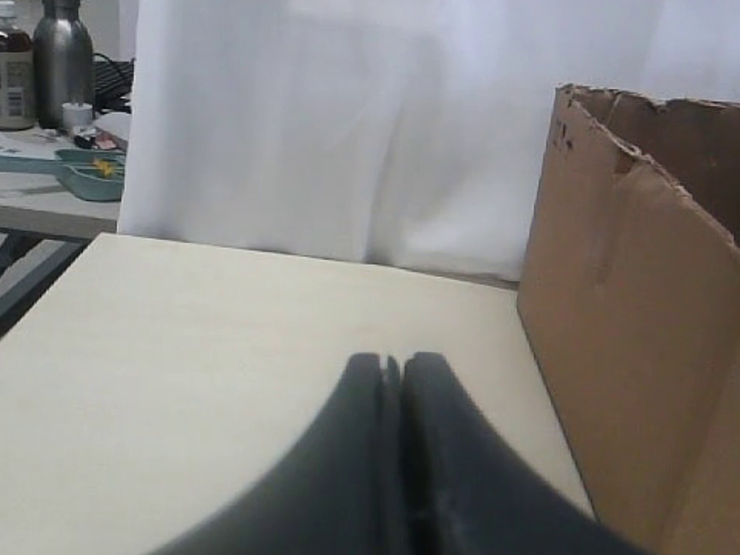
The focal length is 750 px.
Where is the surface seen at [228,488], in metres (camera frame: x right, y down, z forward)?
(-0.079, 0.117, 0.435)

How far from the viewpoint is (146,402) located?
0.501 meters

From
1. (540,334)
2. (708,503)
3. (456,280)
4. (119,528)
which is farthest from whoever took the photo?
(456,280)

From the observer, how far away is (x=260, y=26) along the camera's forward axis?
63.9cm

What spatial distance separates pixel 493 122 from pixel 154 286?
0.321 meters

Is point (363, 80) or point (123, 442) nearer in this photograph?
point (123, 442)

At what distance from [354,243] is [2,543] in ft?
1.312

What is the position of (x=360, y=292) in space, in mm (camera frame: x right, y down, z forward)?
(-8, 13, 670)

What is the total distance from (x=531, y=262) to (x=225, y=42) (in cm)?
32.0

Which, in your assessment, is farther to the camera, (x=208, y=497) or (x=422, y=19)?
(x=422, y=19)

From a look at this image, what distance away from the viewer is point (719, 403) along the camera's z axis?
0.988 ft

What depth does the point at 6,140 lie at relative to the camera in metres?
1.022

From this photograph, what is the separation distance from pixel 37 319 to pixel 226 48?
26.7 cm

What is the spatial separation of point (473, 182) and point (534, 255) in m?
0.115

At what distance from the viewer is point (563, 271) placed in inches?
20.21

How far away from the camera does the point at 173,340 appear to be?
1.873ft

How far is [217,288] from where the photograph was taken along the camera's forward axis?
650mm

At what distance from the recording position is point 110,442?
462 millimetres

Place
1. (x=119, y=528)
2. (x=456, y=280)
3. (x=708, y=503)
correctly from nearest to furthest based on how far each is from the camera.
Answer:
(x=708, y=503) < (x=119, y=528) < (x=456, y=280)

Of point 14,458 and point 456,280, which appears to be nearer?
point 14,458

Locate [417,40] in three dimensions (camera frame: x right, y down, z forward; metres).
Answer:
(0.040, -0.200, 0.629)

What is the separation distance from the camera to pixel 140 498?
0.422 metres
